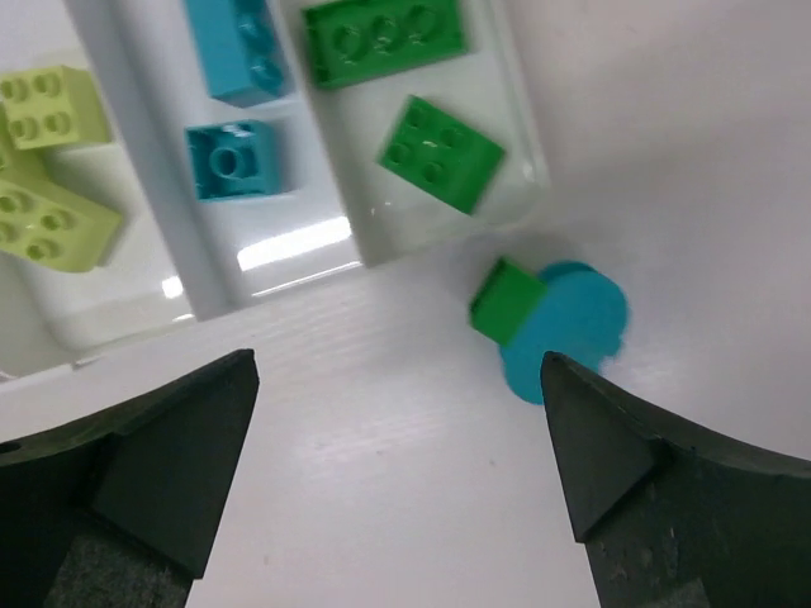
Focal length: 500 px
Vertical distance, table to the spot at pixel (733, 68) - 0.000 m
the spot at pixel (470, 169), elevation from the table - 0.020 m
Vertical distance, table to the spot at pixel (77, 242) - 0.026 m
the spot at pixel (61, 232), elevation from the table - 0.031 m
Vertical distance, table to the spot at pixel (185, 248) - 0.017 m
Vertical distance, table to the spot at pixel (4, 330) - 0.027 m
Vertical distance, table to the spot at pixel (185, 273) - 0.026 m
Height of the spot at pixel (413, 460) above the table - 0.000 m
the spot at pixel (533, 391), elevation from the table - 0.031 m
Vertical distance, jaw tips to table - 0.095 m
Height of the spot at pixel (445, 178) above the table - 0.022 m
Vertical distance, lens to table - 0.235 m
